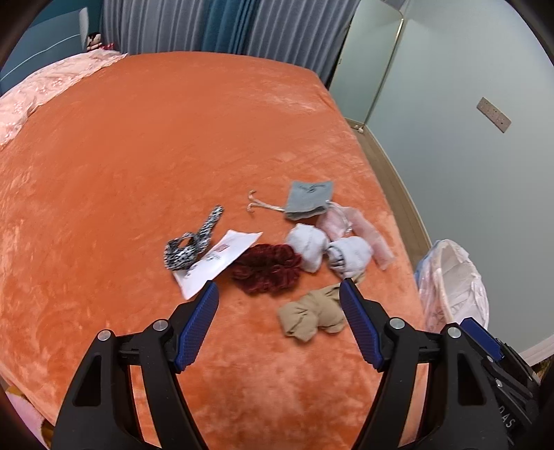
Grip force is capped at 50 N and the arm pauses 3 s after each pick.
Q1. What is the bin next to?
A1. the bed

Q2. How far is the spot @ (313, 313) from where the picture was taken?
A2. approximately 8 inches

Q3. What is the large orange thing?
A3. It is a bedspread covering a bed.

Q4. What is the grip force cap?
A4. The grip force is capped at 50 N.

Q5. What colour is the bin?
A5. The bin is white.

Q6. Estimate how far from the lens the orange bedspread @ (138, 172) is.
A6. approximately 12 inches

